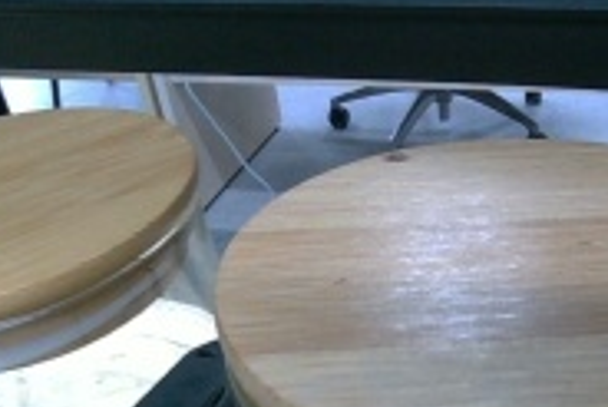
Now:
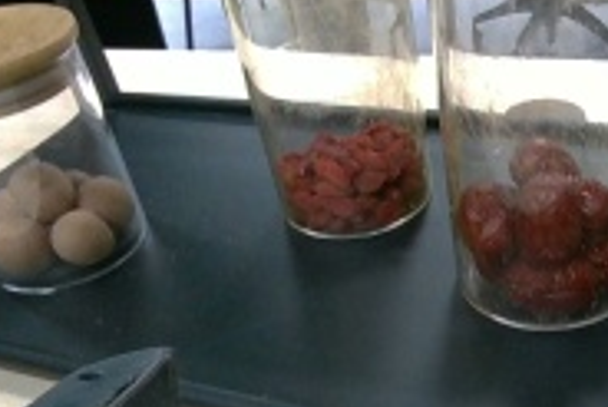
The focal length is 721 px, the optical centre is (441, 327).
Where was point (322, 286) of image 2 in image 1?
out of view
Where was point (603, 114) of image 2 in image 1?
out of view
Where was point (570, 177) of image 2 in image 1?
out of view
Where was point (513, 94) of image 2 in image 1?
out of view
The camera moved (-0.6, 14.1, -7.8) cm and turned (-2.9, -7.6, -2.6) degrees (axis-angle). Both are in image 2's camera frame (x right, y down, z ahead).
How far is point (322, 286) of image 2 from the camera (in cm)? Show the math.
Same point in image 1: out of view, so can't triangulate
Depth by eye ≈ 26.8 cm
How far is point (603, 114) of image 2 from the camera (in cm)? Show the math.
Same point in image 1: out of view, so can't triangulate
Depth by eye ≈ 19.4 cm
